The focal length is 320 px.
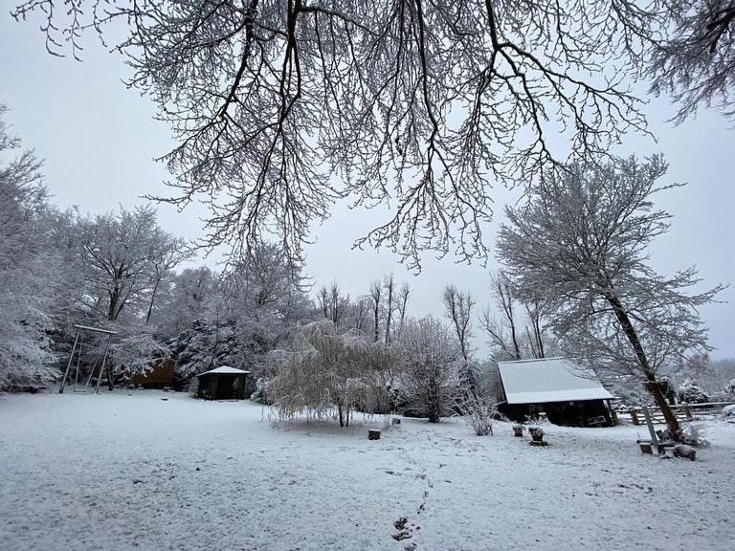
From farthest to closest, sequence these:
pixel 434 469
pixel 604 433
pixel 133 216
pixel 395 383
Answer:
pixel 133 216 → pixel 395 383 → pixel 604 433 → pixel 434 469

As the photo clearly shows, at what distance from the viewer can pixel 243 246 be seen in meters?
4.20

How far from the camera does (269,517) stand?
3564 millimetres

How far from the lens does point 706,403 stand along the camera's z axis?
15789mm

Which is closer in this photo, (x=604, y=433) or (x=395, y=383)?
(x=604, y=433)

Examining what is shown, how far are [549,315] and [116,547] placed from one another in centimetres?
1013

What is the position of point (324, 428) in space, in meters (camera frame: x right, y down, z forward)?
(-1.28, 4.60, 9.53)

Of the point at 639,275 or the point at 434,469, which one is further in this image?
the point at 639,275

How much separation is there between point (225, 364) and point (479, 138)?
77.4ft

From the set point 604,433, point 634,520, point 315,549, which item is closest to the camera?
point 315,549

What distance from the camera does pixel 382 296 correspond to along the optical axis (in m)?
30.5

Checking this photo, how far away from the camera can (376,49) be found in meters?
3.65

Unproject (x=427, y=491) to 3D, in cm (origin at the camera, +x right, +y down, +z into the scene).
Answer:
(85, 308, 452)

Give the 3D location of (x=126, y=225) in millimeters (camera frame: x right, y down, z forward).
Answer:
(-15661, -3269, 20594)

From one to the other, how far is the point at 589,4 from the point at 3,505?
841 cm

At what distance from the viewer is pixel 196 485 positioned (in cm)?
434

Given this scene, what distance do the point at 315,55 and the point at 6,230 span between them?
1218 cm

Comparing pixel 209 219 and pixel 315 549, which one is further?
pixel 209 219

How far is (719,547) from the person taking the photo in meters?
3.19

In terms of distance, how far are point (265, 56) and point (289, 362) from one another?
314 inches

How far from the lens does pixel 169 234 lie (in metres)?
22.2

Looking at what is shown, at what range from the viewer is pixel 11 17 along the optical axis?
2.34 meters

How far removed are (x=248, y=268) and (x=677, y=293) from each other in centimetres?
994
